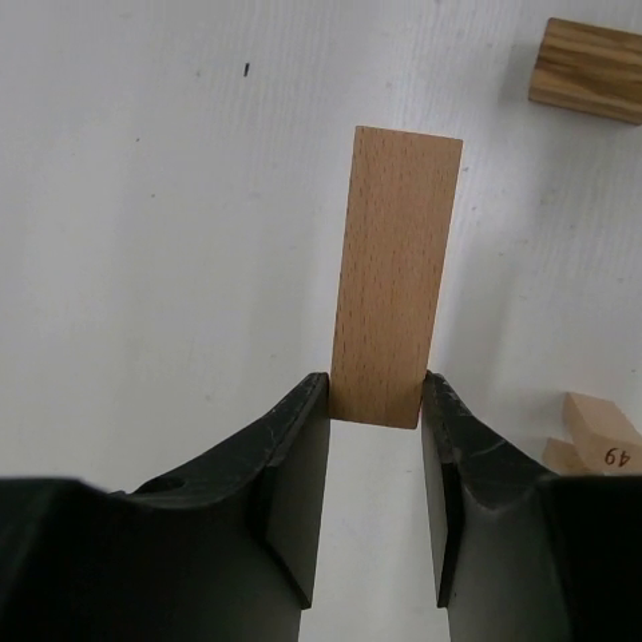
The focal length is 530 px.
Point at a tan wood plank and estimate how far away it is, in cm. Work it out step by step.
Pixel: (393, 274)
Endpoints: (368, 423), (409, 133)
Size in pixels = sqrt((409 - 368)^2 + (423 - 133)^2) = 293 px
Actual size: about 7.3 cm
Depth = focal length * actual size / size in pixels = 530 * 7.3 / 293 = 13.2 cm
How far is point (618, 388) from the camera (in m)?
0.279
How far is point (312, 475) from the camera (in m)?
0.104
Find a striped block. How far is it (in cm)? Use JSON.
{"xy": [605, 70], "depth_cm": 23.6}
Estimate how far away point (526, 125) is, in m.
0.272
